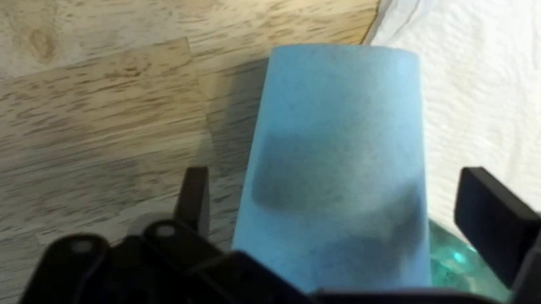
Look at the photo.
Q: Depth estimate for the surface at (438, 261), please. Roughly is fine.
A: The depth of the surface at (438, 261) is 21 centimetres.
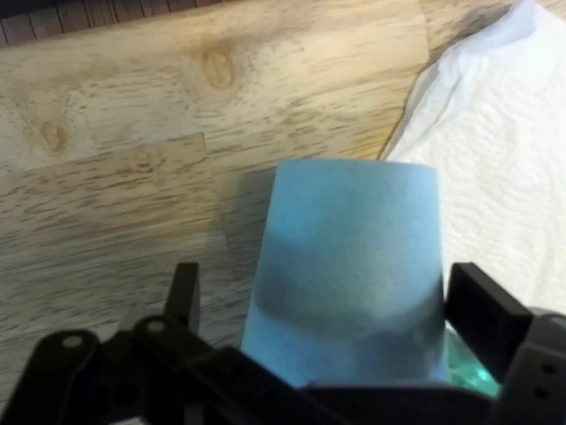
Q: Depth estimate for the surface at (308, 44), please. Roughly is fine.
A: The depth of the surface at (308, 44) is 18 centimetres.
